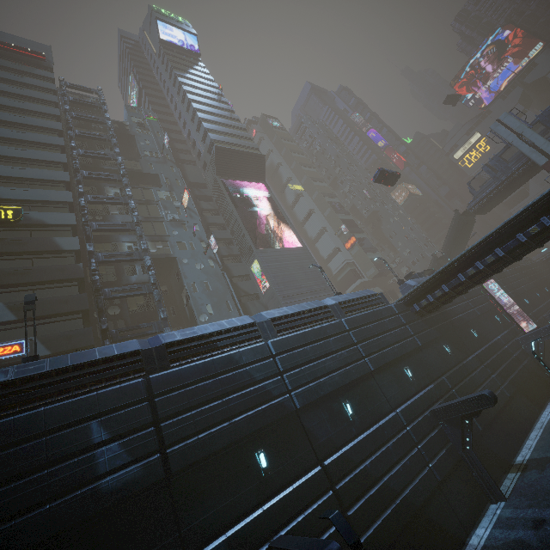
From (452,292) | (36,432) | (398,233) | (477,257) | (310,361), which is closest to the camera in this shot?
(36,432)

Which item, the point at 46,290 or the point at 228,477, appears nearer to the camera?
the point at 228,477

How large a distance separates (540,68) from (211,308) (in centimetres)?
11354

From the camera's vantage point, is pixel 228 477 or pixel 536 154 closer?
pixel 228 477

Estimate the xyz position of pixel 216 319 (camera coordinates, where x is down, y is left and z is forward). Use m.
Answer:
(4.62, 6.06, 28.72)

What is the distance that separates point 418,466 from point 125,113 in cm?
5771

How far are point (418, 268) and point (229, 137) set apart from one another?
5215 centimetres

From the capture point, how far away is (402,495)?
12820 mm

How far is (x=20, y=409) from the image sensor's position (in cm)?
928

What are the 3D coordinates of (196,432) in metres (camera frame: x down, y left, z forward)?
(6.17, 3.08, 10.76)

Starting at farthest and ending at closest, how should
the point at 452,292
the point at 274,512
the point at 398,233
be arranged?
the point at 398,233 → the point at 452,292 → the point at 274,512

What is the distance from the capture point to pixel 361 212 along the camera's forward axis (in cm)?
7469

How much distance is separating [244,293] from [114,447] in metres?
25.2

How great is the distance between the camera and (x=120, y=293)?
2592 centimetres

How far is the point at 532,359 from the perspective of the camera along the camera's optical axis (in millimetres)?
26391

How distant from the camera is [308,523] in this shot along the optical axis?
10.5 meters

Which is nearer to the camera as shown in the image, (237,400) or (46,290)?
(237,400)

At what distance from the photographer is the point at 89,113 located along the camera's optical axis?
40.4 meters

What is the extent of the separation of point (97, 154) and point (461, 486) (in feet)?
148

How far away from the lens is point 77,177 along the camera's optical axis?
1150 inches

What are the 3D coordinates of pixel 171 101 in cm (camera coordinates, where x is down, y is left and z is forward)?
(-3420, 2045, 5431)

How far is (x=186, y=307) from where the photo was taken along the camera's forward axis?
30.9 m

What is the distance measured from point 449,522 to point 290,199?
2596 inches
